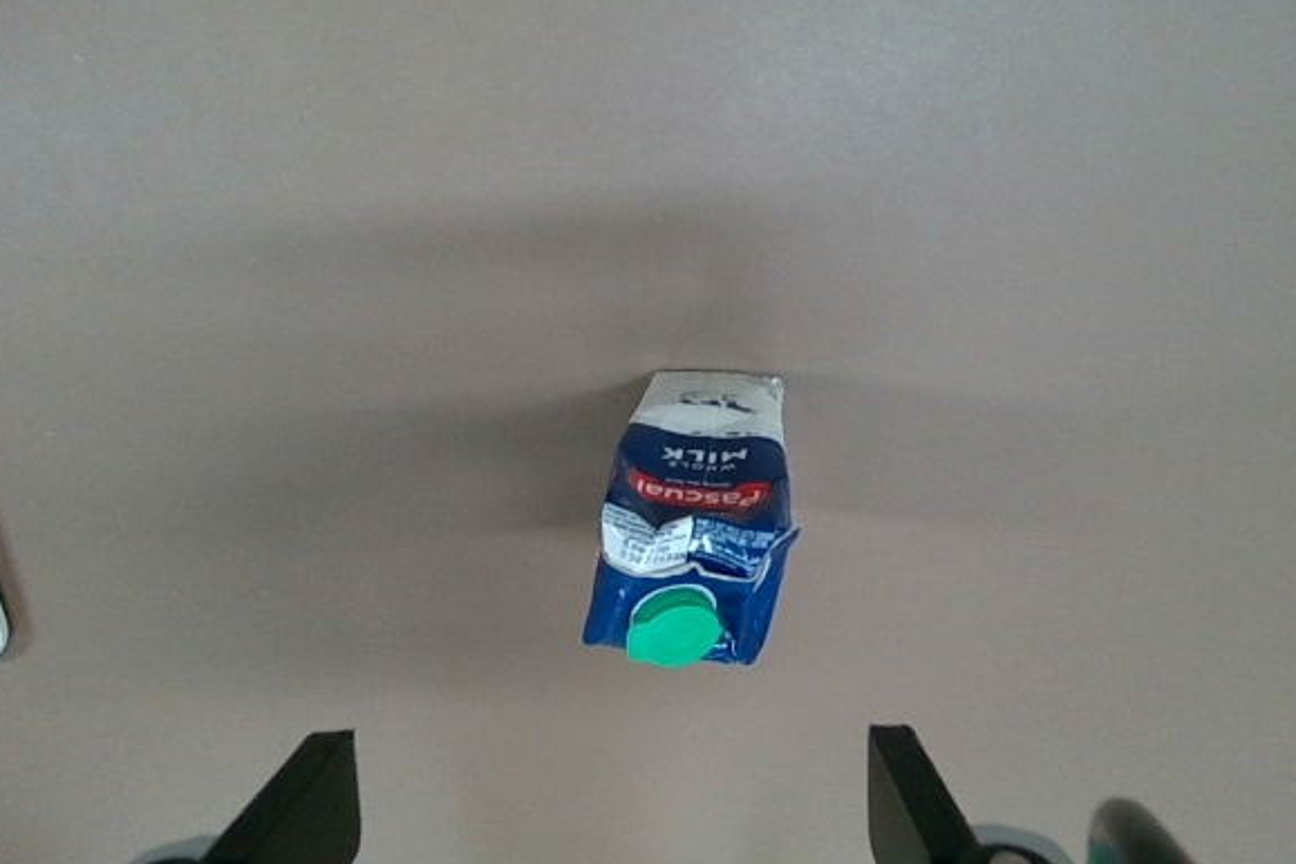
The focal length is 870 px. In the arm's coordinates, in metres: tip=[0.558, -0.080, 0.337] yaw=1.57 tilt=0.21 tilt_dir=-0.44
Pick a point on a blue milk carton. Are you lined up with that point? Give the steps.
Blue milk carton: pixel (697, 529)
Spot straight below the gripper: (699, 348)
Offset right in the image ≈ 0.008 m
Offset up in the image ≈ -0.020 m
Image right, in the arm's axes = (cos(yaw), sin(yaw)) = (cos(1.57), sin(1.57)) = (0.001, 1.000)
Image up, in the arm's axes = (-sin(yaw), cos(yaw)) = (-1.000, 0.001)
Move = offset right * image right + offset up * image up = 0.008 * (0.001, 1.000) + (-0.020) * (-1.000, 0.001) = (0.020, 0.008) m
New position = tip + move = (0.558, -0.080) + (0.020, 0.008) = (0.578, -0.072) m
Length of the move = sqrt(0.020^2 + 0.008^2) = 0.022 m
Lined up (within 0.02 m)? 0.022 >= 0.02, so no
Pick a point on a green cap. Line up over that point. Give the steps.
Green cap: pixel (672, 634)
Spot straight below the gripper: (699, 348)
Offset right in the image ≈ -0.001 m
Offset up in the image ≈ -0.060 m
Image right, in the arm's axes = (cos(yaw), sin(yaw)) = (cos(1.57), sin(1.57)) = (0.001, 1.000)
Image up, in the arm's axes = (-sin(yaw), cos(yaw)) = (-1.000, 0.001)
Move = offset right * image right + offset up * image up = -0.001 * (0.001, 1.000) + (-0.060) * (-1.000, 0.001) = (0.060, -0.001) m
New position = tip + move = (0.558, -0.080) + (0.060, -0.001) = (0.618, -0.081) m
Length of the move = sqrt(0.060^2 + (-0.001)^2) = 0.060 m
Lined up already (within 0.02 m)? 0.060 >= 0.02, so no
